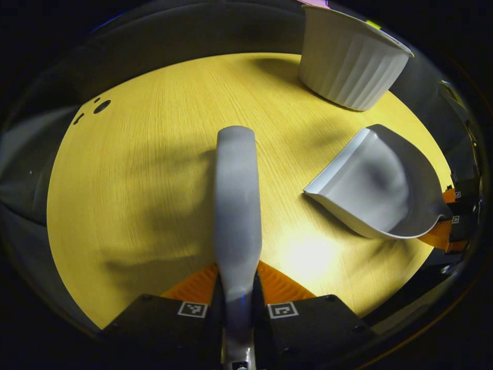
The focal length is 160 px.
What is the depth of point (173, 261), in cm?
14.5
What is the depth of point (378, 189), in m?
0.173
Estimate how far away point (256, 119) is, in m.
0.212
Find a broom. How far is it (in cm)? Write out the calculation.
Location: (236, 205)
Edges: (214, 247), (261, 247)
Size in pixels = 261 - 214 = 47 px
Physical size ≈ 3.0 cm
Depth = focal length × physical size / size in pixels = 160 × 3.0 / 47 = 10.2 cm
